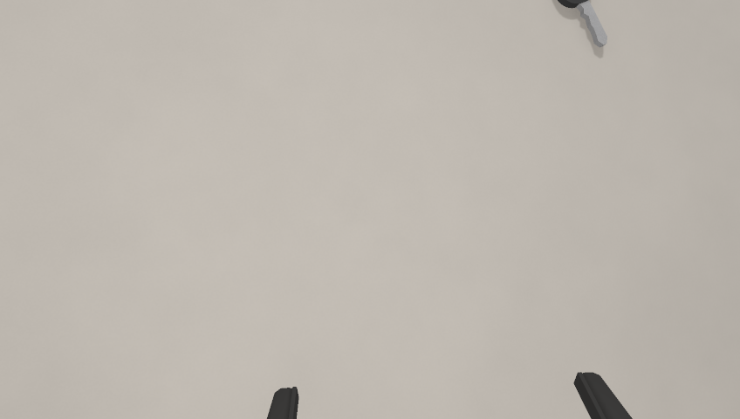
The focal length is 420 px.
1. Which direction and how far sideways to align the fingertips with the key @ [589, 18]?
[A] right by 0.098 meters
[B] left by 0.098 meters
A
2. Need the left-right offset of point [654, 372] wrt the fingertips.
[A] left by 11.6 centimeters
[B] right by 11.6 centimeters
B
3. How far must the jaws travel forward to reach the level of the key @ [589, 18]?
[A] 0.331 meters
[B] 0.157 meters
B
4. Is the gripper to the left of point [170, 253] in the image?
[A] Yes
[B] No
B
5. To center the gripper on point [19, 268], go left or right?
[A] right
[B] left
B
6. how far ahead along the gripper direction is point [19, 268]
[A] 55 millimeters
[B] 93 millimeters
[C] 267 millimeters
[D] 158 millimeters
A
